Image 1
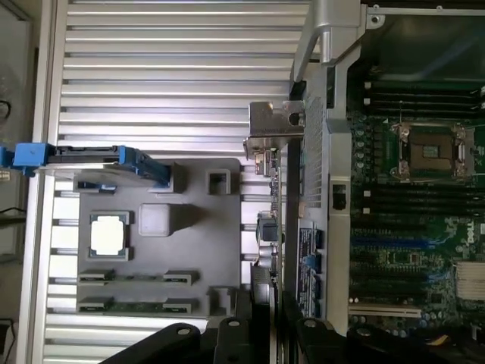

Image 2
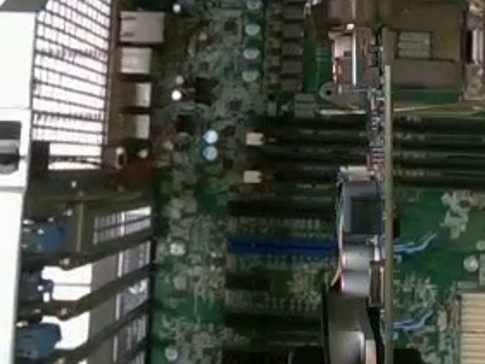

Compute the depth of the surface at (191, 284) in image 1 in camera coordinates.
36.8cm
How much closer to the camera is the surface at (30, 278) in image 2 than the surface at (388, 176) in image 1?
9.9cm
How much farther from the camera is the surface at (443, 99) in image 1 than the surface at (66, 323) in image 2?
6.9cm
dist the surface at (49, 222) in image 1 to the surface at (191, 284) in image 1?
21.8cm
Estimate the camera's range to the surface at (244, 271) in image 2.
39.2cm
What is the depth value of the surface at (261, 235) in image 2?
39.0cm
